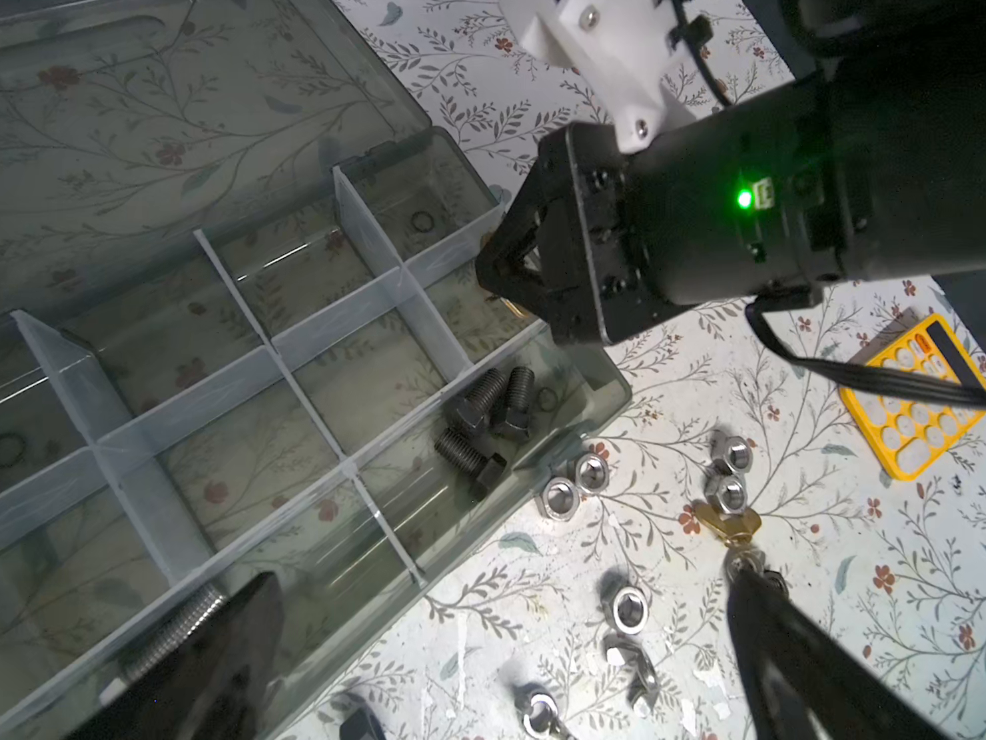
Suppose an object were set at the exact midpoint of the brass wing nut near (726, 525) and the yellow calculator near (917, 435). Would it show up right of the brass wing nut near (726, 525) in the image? Yes.
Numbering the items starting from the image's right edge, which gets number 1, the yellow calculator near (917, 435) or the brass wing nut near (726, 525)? The yellow calculator.
